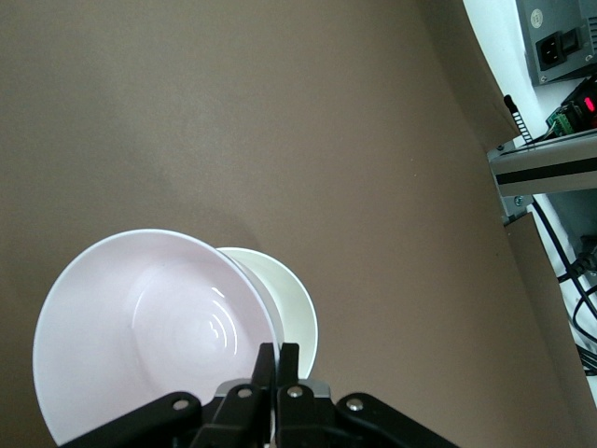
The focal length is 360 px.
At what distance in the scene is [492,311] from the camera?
35.3 centimetres

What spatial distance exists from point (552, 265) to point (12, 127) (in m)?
0.486

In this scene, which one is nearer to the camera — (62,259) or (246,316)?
(246,316)

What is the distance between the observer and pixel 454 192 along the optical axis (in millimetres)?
339

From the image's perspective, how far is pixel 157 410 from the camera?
0.106 m

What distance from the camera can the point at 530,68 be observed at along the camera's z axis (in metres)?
0.384

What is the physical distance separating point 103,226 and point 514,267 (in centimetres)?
37.2

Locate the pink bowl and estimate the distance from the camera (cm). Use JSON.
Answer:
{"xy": [149, 327], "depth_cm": 19.2}

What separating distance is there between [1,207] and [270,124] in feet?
0.618

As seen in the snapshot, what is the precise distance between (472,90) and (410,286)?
7.80 inches

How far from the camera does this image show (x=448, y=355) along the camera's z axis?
1.105ft

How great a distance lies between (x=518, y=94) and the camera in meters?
0.380

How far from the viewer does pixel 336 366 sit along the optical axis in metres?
0.300

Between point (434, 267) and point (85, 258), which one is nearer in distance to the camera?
point (85, 258)

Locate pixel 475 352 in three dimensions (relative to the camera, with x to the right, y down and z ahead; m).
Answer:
(0.168, 0.120, 0.347)

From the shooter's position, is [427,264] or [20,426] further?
[427,264]

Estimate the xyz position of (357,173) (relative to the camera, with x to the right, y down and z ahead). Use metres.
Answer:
(0.048, -0.047, 0.307)

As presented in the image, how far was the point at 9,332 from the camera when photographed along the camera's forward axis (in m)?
0.228
